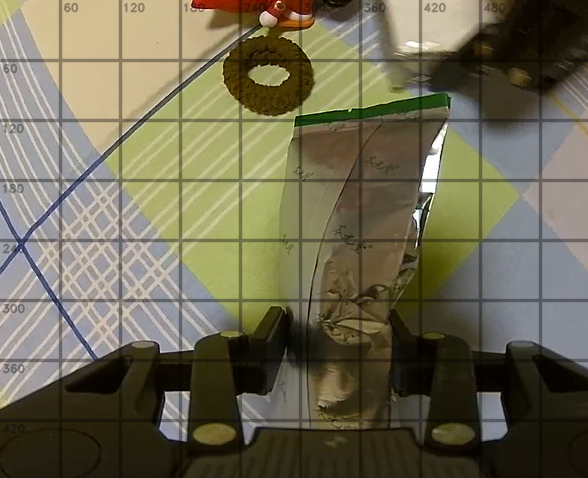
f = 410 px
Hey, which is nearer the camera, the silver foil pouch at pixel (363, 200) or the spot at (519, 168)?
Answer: the silver foil pouch at pixel (363, 200)
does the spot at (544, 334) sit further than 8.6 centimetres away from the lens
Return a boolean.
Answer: true
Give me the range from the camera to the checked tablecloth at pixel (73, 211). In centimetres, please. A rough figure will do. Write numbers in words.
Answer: twenty centimetres
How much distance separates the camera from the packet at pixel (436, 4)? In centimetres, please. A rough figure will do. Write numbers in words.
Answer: eighteen centimetres
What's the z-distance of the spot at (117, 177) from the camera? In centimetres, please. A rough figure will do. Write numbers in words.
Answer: twenty centimetres
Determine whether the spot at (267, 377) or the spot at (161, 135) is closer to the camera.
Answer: the spot at (267, 377)
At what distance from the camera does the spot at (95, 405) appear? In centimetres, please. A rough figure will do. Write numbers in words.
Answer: six centimetres
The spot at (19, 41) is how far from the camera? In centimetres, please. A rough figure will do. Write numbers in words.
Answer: twenty-one centimetres
